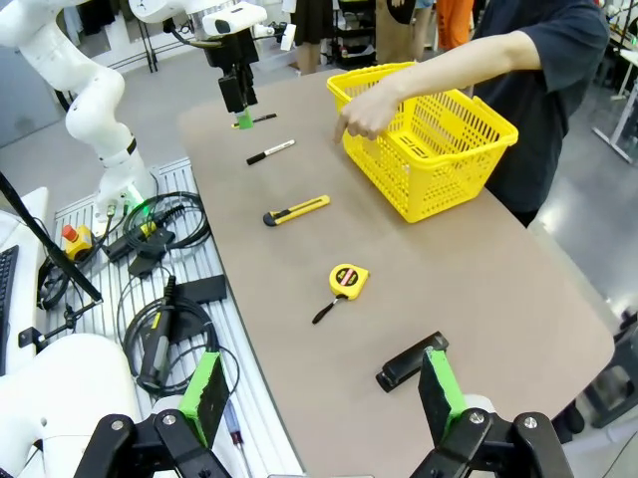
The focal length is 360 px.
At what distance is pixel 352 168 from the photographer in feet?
2.69

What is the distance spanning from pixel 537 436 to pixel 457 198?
66.8 cm

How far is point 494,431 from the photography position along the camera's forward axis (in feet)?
0.29

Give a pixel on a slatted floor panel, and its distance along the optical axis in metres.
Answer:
(244, 370), 0.679 metres

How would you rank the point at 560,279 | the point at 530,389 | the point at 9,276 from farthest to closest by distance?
the point at 9,276
the point at 560,279
the point at 530,389

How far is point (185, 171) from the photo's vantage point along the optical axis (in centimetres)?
107.4

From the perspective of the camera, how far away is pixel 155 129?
2.65m

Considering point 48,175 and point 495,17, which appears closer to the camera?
point 495,17

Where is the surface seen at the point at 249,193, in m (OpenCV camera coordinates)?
(-0.155, -0.118, 0.783)

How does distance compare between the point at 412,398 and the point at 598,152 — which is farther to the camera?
the point at 598,152

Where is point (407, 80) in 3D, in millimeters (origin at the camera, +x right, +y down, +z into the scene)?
(145, -275, 541)

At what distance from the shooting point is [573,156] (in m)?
2.25

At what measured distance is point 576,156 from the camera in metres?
2.25

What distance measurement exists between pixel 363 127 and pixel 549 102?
0.46 metres

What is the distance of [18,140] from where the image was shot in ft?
9.71

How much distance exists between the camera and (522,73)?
2.066 feet

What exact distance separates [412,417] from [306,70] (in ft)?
8.66

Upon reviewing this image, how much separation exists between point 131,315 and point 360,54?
10.048ft
